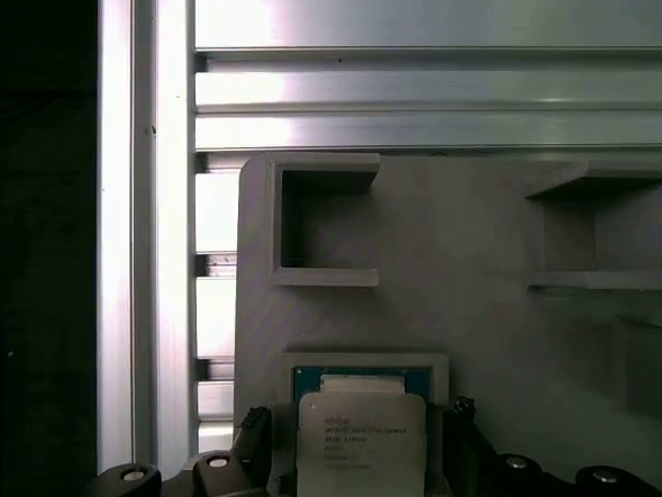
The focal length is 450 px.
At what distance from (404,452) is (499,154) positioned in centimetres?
11.7

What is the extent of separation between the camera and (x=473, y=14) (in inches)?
6.96

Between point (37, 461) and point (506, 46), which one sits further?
point (37, 461)

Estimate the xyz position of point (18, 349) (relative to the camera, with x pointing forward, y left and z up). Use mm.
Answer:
(990, 703, -227)

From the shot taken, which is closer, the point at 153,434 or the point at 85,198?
the point at 153,434

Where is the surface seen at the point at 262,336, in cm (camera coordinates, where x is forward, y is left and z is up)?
(16.4, 2.5, -3.3)

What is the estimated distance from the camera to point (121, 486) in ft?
0.307

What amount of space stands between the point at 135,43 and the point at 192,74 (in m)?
0.025

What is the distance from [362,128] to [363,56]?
0.098ft

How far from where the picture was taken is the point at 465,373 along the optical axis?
0.165 m

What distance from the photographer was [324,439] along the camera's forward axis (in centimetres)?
14.7

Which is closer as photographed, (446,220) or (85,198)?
(446,220)

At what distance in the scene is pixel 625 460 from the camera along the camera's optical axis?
16.5 cm

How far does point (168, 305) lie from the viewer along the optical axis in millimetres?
170

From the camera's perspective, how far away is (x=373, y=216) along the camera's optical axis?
0.549 feet

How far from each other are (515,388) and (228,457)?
0.357ft

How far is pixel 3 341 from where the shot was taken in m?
0.991

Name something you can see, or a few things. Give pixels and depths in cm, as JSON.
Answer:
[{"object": "slatted metal table", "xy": [422, 73], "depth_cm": 17.6}, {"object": "cpu", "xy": [362, 450], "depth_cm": 14.7}, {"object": "grey tray", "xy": [478, 220], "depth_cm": 16.7}]
